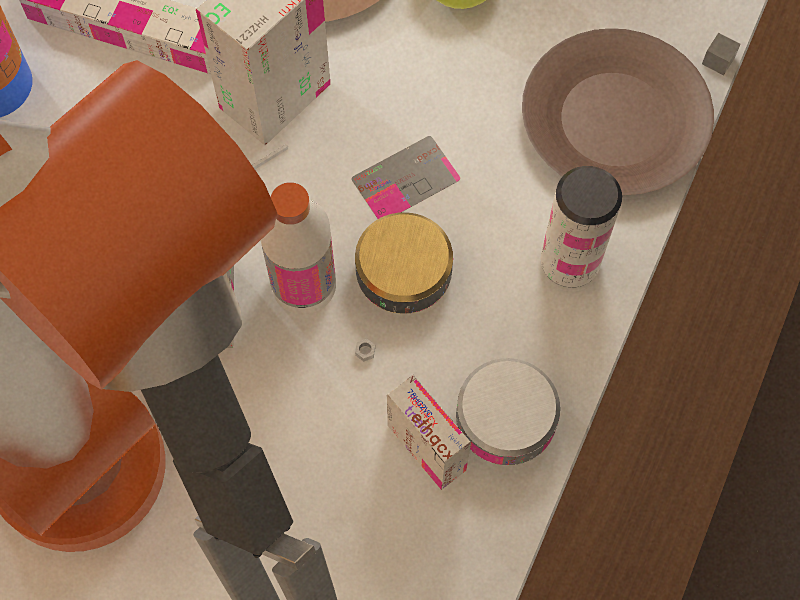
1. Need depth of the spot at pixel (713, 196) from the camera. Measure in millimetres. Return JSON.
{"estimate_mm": 2028}
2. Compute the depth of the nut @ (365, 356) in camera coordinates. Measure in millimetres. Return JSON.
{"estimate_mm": 1147}
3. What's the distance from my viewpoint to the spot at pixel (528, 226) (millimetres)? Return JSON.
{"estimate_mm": 1204}
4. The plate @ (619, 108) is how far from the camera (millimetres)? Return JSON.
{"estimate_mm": 1246}
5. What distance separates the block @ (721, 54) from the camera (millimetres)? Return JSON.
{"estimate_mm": 1246}
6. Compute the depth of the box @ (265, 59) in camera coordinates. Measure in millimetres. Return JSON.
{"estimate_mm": 1124}
